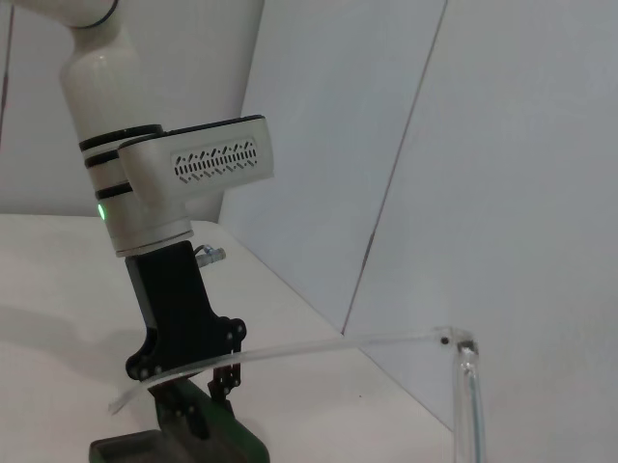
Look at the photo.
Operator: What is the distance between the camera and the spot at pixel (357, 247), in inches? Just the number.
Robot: 28.4
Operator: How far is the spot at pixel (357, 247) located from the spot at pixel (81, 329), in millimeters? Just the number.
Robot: 330
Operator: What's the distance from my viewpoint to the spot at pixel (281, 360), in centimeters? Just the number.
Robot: 67.5
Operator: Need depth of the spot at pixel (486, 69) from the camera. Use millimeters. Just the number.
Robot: 578
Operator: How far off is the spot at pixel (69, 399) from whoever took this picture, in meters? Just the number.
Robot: 0.548
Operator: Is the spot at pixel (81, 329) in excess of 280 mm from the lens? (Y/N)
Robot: Y
